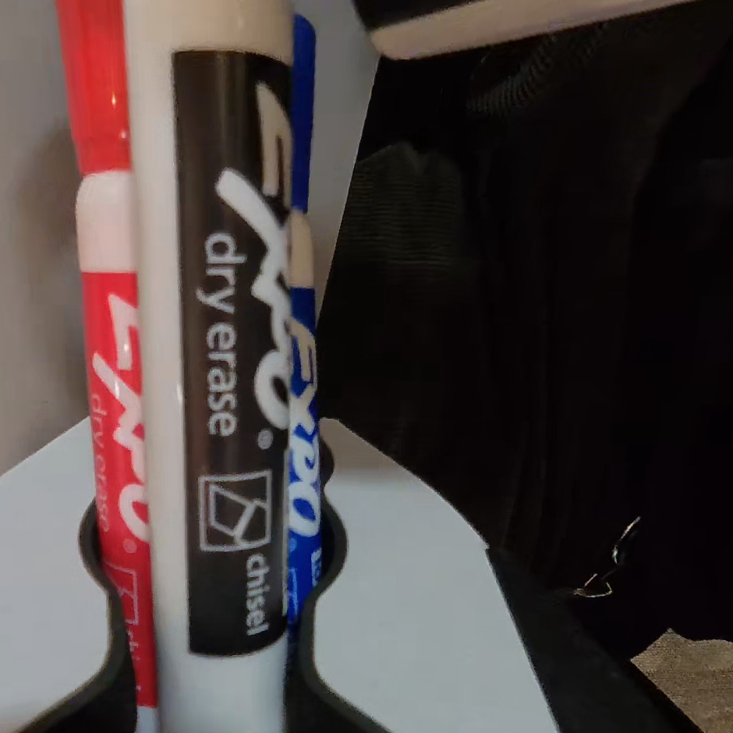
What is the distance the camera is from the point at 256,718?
7.4 centimetres

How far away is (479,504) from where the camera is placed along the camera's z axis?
0.268 m

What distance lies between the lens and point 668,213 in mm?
247

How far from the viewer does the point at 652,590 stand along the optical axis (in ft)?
0.992

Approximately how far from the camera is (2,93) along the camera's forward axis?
0.112 metres

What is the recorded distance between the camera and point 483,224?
27.0 centimetres

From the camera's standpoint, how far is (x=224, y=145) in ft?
0.209
